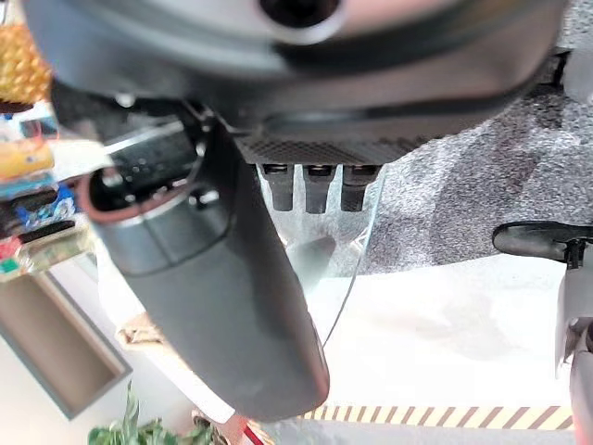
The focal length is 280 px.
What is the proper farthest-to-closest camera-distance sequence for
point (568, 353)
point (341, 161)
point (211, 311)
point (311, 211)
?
point (568, 353)
point (311, 211)
point (341, 161)
point (211, 311)

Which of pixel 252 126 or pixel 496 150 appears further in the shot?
pixel 496 150

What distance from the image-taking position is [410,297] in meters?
0.723

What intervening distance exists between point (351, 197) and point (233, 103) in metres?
0.114

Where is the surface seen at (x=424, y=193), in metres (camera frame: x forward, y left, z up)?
(0.600, -0.281, 0.082)

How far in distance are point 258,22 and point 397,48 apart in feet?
0.071

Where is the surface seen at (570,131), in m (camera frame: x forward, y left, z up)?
(0.457, -0.457, 0.165)

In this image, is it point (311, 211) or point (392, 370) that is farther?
point (392, 370)

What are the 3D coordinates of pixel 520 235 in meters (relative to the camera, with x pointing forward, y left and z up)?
(0.531, -0.430, -0.007)

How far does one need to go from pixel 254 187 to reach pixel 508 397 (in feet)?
3.096

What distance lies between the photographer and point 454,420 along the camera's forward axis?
82.1cm

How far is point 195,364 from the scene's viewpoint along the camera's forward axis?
3.13 inches

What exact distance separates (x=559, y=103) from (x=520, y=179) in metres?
0.131

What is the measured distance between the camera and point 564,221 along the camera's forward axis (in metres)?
0.510

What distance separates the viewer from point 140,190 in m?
0.060

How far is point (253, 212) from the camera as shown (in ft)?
0.228

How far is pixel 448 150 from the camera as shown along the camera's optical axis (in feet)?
1.807

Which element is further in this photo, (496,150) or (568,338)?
(496,150)

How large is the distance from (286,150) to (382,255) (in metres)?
0.672

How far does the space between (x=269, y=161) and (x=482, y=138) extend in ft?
1.883

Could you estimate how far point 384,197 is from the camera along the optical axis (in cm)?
64.5

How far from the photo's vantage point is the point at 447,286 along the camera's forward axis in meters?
0.661

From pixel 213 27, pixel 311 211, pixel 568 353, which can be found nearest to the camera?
pixel 213 27
